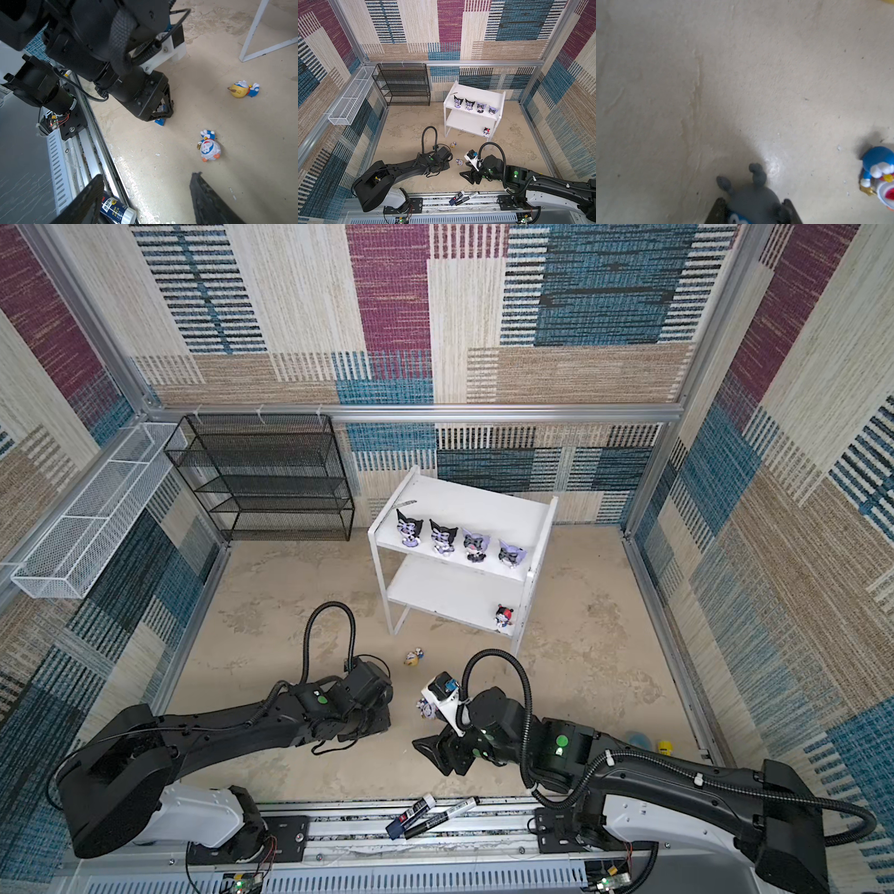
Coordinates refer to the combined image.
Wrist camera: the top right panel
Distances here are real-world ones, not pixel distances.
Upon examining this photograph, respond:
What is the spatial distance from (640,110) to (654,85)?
0.042 ft

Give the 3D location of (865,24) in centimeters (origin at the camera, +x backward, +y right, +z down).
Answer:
(-10.3, 7.6, -5.1)

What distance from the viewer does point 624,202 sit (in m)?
0.093

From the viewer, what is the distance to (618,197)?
92 millimetres

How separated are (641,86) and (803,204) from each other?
116mm

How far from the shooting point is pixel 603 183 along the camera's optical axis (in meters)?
0.090

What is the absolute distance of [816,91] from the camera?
104 mm

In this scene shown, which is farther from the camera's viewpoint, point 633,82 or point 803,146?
point 803,146

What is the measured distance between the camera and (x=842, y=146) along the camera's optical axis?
0.380 ft

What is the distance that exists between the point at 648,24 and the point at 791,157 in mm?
100

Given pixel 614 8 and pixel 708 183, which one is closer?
pixel 614 8

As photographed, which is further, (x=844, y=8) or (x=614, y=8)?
(x=844, y=8)

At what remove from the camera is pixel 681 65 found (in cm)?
8.7

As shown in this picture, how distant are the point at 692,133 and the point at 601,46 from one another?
52 mm

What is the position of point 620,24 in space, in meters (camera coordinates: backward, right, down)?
(-0.080, -0.053, -0.035)

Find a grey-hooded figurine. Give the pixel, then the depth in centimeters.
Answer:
(753, 219), 7.8 centimeters

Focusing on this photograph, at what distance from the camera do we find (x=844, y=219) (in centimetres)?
12.9

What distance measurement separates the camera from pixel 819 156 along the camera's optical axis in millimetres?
113
